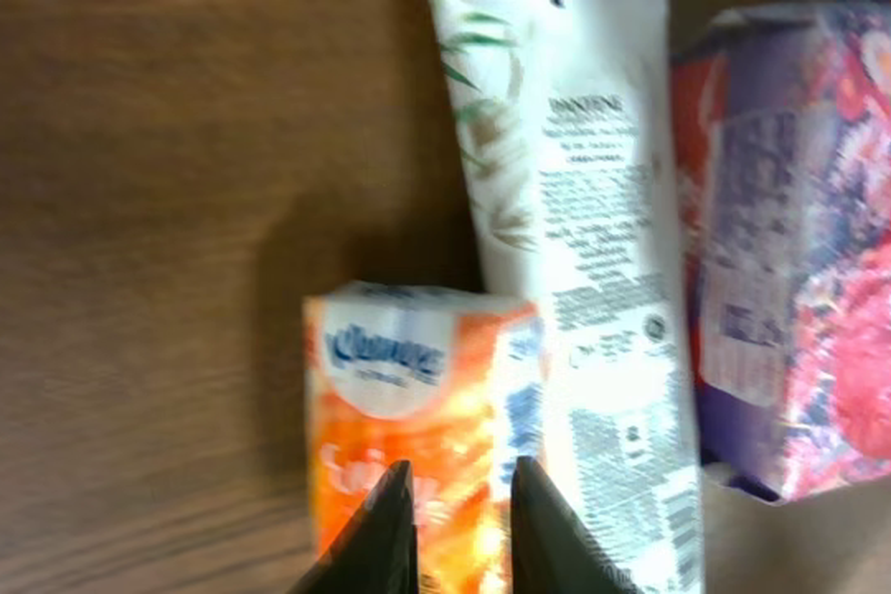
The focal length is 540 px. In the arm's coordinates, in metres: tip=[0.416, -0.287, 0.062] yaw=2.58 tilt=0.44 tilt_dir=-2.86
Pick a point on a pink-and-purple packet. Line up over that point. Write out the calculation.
Pink-and-purple packet: pixel (835, 93)
Spot straight below the gripper: (431, 435)
Gap right in the picture ≈ 0.092 m
Gap up in the picture ≈ 0.078 m
Picture right, in the arm's axes = (cos(yaw), sin(yaw)) = (cos(2.58), sin(2.58)) = (-0.846, 0.533)
Picture up, in the arm's axes = (-sin(yaw), cos(yaw)) = (-0.533, -0.846)
Move = gap right × picture right + gap up × picture up = 0.092 × (-0.846, 0.533) + 0.078 × (-0.533, -0.846) = (-0.119, -0.017) m
Target = tip + move = (0.416, -0.287) + (-0.119, -0.017) = (0.297, -0.304) m
Distance to move = √((-0.119)² + (-0.017)²) = 0.120 m
Lined up to begin with (within 0.02 m)? 0.120 ≥ 0.02, so no
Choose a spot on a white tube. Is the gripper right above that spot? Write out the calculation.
White tube: pixel (556, 65)
Spot straight below the gripper: (431, 435)
Gap right in the picture ≈ 0.037 m
Gap up in the picture ≈ 0.088 m
Picture right, in the arm's axes = (cos(yaw), sin(yaw)) = (cos(2.58), sin(2.58)) = (-0.846, 0.533)
Picture up, in the arm's axes = (-sin(yaw), cos(yaw)) = (-0.533, -0.846)
Move = gap right × picture right + gap up × picture up = 0.037 × (-0.846, 0.533) + 0.088 × (-0.533, -0.846) = (-0.078, -0.055) m
Target = tip + move = (0.416, -0.287) + (-0.078, -0.055) = (0.338, -0.342) m
Distance to move = √((-0.078)² + (-0.055)²) = 0.095 m
Lined up (within 0.02 m)? 0.095 ≥ 0.02, so no
